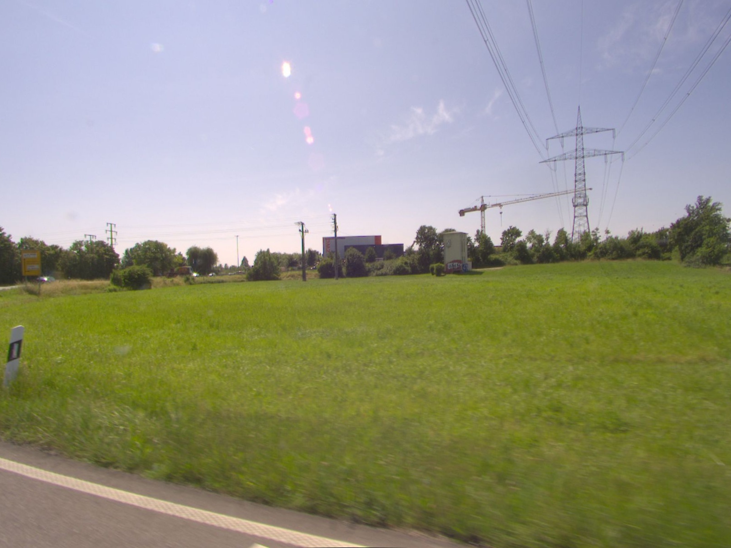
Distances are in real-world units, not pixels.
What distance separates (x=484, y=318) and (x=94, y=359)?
1392 centimetres

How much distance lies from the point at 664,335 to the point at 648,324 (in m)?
2.29

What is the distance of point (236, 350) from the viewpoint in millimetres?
11206

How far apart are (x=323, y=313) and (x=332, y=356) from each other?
11871 millimetres

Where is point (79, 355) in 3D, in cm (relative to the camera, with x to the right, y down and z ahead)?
(-704, 193, 1074)

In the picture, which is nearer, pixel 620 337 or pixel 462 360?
pixel 462 360

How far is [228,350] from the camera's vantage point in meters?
11.6

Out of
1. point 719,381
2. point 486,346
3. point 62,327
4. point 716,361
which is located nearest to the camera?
point 719,381

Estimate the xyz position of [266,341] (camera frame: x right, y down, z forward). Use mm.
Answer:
(-2769, 1816, 12349)

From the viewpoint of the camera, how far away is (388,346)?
455 inches

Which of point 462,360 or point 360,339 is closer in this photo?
point 462,360

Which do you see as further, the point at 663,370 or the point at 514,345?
the point at 514,345

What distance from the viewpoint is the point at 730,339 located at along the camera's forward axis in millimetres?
12075

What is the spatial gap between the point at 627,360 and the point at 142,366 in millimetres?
10597

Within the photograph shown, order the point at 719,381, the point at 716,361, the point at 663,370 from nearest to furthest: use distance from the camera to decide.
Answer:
1. the point at 719,381
2. the point at 663,370
3. the point at 716,361

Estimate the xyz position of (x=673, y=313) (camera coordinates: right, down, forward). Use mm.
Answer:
(12734, 1598, 19049)

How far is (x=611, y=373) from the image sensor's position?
8808 mm

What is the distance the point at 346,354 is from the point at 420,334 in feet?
14.5

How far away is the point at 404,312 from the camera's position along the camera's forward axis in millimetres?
21955

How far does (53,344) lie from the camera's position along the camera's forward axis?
13.2 meters

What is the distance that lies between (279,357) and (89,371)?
3917 millimetres

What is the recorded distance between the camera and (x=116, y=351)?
1162 centimetres

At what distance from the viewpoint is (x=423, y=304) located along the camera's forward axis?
26.2 metres
